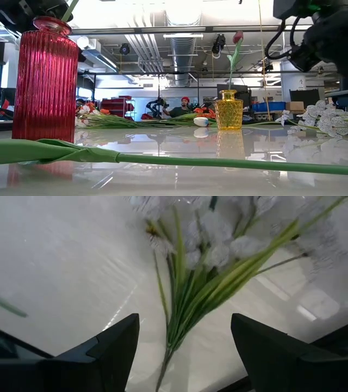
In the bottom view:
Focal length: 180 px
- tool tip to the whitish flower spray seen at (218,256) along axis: 1.8 inches
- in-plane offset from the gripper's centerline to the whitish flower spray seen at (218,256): right by 1.0 inches / up by 1.3 inches
